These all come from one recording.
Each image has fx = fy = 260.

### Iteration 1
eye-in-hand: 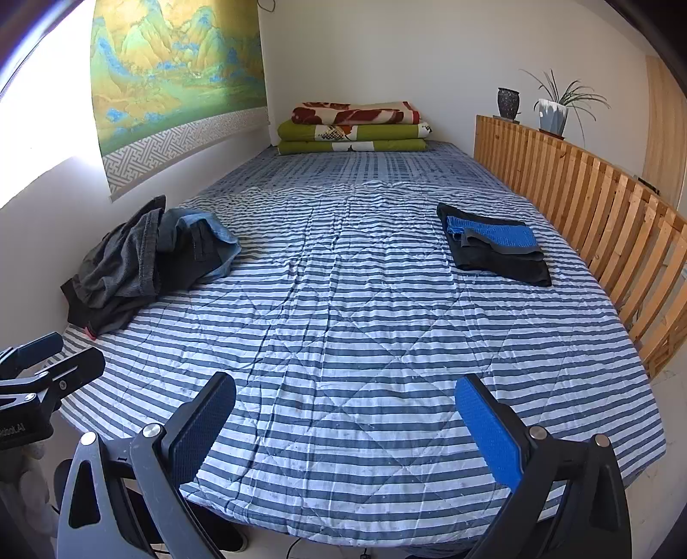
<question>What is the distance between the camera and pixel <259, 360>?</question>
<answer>around 33.9 cm</answer>
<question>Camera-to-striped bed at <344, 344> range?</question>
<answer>around 34.9 cm</answer>

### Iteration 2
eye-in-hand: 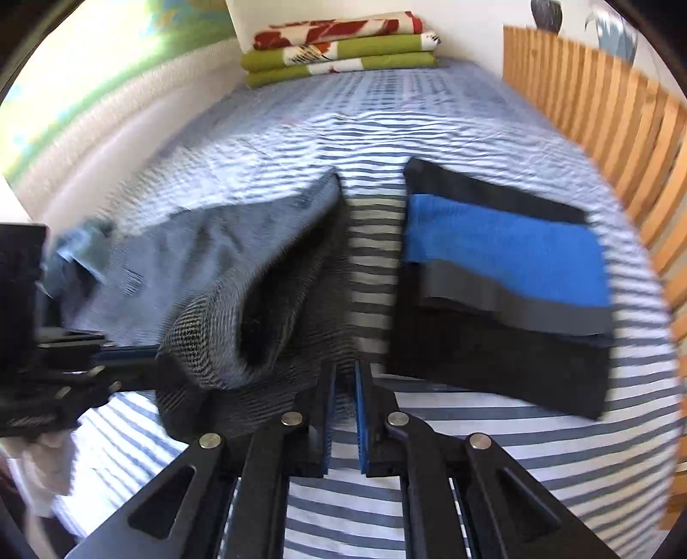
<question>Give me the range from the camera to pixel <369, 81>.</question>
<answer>around 68.2 cm</answer>
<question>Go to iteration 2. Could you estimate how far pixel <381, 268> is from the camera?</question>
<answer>around 23.5 cm</answer>
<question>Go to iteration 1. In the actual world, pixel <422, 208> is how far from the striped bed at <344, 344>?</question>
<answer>around 48.3 cm</answer>
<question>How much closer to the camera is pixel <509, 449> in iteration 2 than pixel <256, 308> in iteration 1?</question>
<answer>28.0 cm</answer>
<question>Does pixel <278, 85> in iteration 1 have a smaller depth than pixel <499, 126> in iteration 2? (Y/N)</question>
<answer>N</answer>
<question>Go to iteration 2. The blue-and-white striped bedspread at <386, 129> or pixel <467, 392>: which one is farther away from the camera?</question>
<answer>the blue-and-white striped bedspread at <386, 129></answer>
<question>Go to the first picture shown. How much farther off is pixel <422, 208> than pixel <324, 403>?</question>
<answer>around 37.7 cm</answer>
